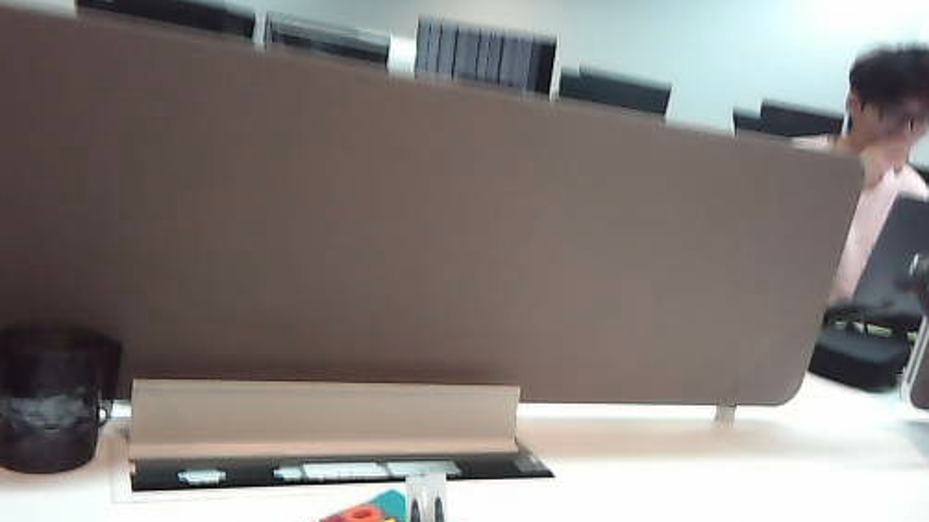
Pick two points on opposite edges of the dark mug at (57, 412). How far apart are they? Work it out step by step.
Actual size ≈ 11.5 cm
Edges: (56, 473), (59, 325)
Size in pixels = √((59 − 56)² + (473 − 325)²) = 148 px
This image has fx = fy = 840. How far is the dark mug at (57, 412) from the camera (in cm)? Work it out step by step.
Depth = focal length × actual size ÷ size in pixels = 840 × 11.5 ÷ 148 = 65.3 cm
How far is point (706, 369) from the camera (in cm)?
98.5
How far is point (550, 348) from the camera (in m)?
0.892
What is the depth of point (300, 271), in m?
0.759
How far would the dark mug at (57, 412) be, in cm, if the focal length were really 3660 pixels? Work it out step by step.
Depth = focal length × actual size ÷ size in pixels = 3660 × 11.5 ÷ 148 = 284.4 cm
